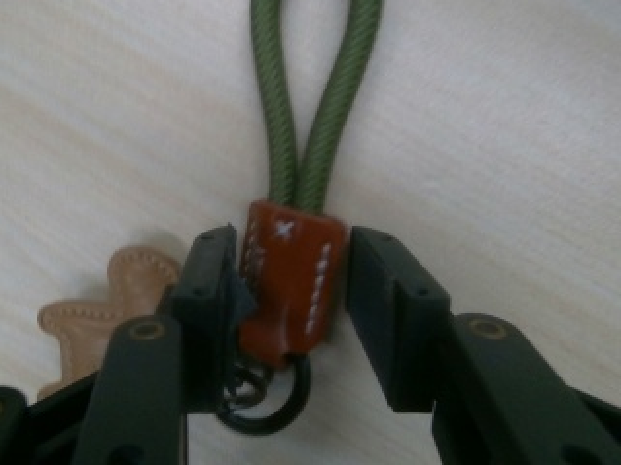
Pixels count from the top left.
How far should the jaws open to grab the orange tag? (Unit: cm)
2.0 cm
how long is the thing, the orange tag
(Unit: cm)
3.9 cm
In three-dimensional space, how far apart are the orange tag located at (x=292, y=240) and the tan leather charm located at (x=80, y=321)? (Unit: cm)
6.0 cm
